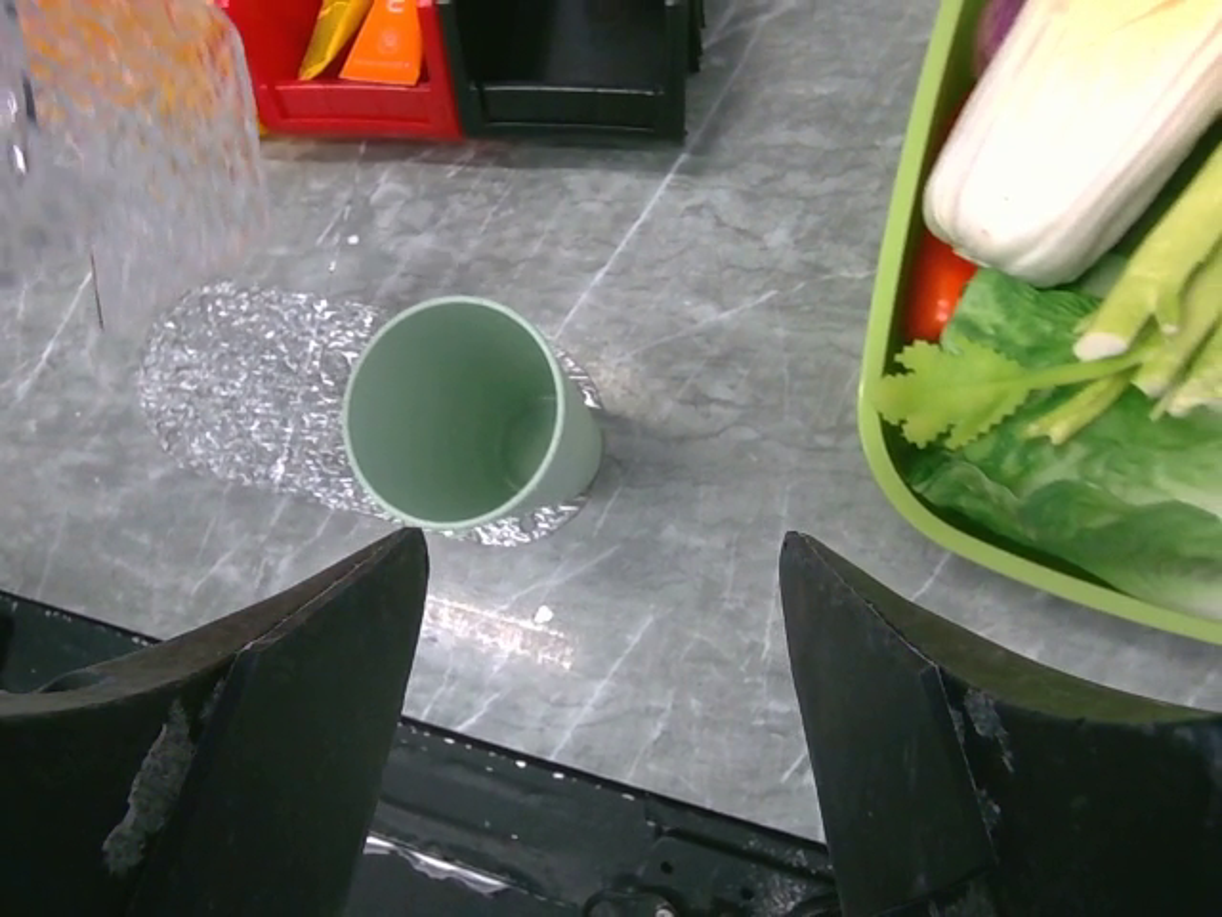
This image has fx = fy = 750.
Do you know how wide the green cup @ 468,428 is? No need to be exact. Just about 9 cm.
